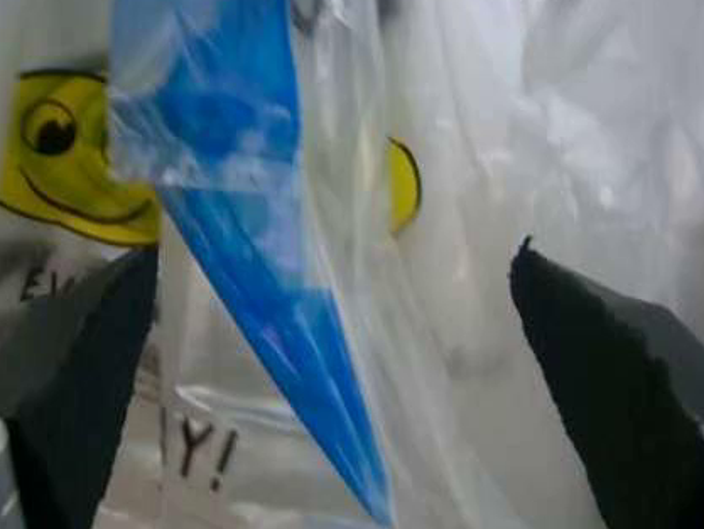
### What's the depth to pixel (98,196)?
About 0.25 metres.

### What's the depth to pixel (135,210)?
About 0.25 metres.

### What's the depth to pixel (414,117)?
About 0.26 metres.

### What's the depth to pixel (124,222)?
About 0.25 metres.

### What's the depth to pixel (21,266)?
About 0.24 metres.

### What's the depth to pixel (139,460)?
About 0.29 metres.

